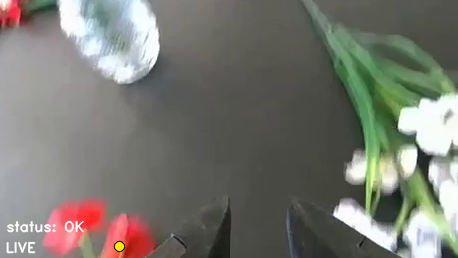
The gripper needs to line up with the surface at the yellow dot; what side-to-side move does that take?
79mm to the left
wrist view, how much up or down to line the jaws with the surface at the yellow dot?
65mm down
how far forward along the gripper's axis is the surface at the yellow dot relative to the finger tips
roughly 72mm
